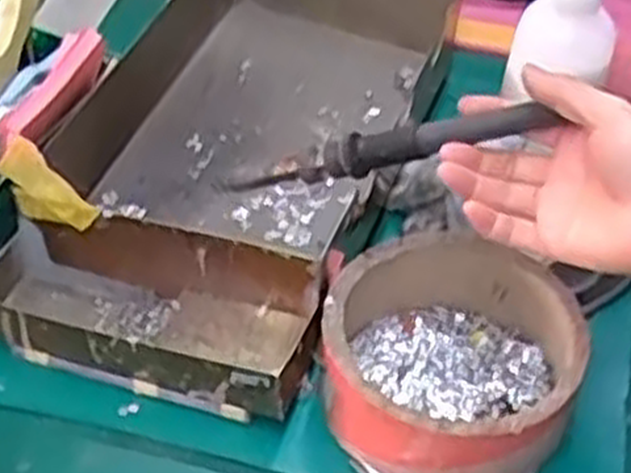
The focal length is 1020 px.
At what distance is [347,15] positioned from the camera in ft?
2.308

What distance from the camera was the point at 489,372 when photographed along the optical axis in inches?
19.96

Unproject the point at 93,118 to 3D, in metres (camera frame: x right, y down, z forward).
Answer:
(-0.124, -0.066, 0.582)

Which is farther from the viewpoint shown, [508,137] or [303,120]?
[303,120]

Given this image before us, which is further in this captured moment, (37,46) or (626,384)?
(37,46)

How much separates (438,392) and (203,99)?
26.1 centimetres

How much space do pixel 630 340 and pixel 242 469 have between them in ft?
0.702

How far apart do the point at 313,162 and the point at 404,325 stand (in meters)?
0.097

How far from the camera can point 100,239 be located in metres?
0.511

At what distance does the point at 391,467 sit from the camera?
462 millimetres

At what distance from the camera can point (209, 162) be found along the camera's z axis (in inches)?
24.00

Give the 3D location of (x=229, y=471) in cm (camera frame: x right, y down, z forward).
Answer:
(-4.0, 10.9, 47.2)

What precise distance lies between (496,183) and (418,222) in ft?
0.366

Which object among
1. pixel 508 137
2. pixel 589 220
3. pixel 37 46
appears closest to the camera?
pixel 589 220

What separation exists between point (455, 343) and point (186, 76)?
25.2 cm

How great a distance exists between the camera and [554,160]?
46.7 centimetres

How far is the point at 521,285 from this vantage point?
1.668 ft

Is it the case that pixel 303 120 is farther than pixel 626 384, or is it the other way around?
pixel 303 120

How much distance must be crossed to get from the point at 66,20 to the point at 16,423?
12.81 inches

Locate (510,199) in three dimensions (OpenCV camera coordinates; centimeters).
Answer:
(9.1, -1.7, 47.2)

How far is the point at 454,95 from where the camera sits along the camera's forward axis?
2.219ft

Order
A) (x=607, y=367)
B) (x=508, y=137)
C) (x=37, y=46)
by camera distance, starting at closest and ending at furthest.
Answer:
(x=508, y=137), (x=607, y=367), (x=37, y=46)

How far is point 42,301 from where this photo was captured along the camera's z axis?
0.531 m
